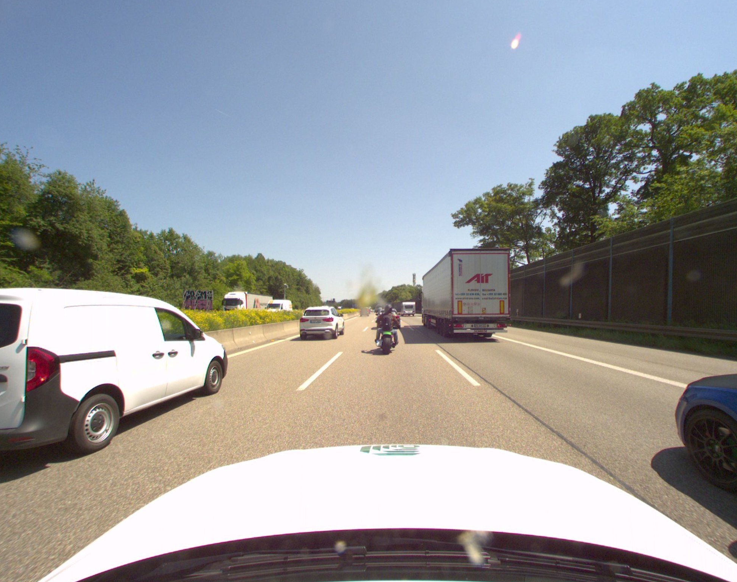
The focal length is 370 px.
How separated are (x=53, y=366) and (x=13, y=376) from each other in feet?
1.28

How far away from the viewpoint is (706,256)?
1276cm

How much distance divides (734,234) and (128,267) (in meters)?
69.8

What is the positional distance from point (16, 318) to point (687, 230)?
1893cm

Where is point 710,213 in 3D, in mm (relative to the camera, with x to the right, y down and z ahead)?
(12369, -2749, 12780)

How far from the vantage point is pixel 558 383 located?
6912 millimetres

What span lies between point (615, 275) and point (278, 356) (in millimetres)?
16838

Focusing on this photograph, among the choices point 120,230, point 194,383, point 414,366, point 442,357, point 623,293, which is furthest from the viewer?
point 120,230

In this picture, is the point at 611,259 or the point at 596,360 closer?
the point at 596,360

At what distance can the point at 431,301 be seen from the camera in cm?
2356

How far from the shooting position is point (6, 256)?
40.5 m

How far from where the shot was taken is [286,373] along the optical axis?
28.9ft

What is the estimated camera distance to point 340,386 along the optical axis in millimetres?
6951

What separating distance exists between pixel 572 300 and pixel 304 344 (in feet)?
55.2

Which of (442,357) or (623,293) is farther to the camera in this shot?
(623,293)

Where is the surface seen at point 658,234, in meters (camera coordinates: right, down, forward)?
(12.53, -2.40, 15.29)

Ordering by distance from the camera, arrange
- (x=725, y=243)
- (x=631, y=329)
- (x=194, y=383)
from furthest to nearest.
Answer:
(x=631, y=329) → (x=725, y=243) → (x=194, y=383)

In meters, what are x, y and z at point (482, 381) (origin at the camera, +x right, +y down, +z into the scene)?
(2.33, 1.81, 7.25)

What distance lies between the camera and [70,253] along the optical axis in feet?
136

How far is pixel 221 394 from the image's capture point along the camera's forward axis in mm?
6740

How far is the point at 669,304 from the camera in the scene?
572 inches

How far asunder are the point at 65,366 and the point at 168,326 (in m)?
1.97

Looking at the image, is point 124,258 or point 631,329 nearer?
point 631,329
